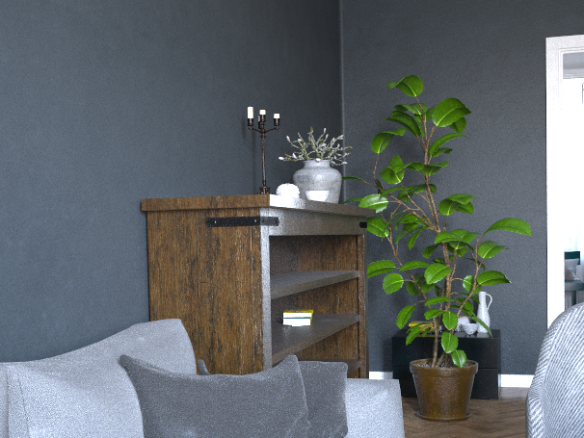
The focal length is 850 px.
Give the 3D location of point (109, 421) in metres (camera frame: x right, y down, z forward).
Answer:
(-0.39, 0.44, 1.82)

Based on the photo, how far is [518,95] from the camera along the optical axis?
569 cm

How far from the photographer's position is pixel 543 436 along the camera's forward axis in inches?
90.2

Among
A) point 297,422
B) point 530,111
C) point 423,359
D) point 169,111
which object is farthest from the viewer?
point 530,111

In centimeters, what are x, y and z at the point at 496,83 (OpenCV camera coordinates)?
(135, -89, 573)

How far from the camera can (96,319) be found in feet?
8.48

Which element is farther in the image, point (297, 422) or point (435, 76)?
point (435, 76)

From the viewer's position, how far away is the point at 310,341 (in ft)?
11.5

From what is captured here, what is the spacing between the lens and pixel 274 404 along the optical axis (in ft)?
6.73

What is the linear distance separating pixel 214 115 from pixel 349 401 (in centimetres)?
161

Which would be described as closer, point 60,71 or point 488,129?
point 60,71

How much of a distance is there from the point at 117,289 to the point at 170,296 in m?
0.22

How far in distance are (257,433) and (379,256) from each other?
4002 mm

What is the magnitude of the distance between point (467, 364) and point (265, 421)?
3.05 metres

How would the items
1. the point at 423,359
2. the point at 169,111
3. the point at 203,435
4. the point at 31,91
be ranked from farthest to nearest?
the point at 423,359
the point at 169,111
the point at 31,91
the point at 203,435

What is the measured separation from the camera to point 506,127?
5711mm

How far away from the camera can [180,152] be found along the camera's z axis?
3.26 m

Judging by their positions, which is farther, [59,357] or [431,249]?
[431,249]

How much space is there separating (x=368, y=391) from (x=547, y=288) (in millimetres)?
3461

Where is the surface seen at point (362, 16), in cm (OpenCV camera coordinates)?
(48, -138, 598)

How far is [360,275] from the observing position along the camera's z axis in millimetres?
4483

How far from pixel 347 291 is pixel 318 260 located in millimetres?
229

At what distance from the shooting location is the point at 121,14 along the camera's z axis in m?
2.83
